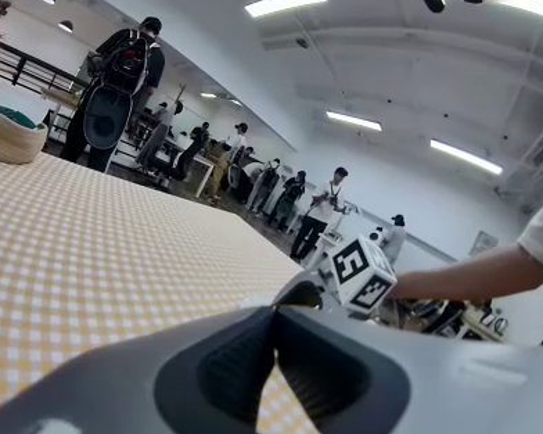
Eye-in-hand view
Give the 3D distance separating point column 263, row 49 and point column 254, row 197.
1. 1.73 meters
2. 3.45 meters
2
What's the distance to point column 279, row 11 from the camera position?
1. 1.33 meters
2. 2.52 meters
2
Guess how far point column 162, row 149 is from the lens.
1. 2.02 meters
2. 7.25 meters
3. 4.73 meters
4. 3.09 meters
4
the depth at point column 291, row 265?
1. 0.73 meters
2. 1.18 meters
1
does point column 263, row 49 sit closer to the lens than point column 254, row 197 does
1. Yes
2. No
1
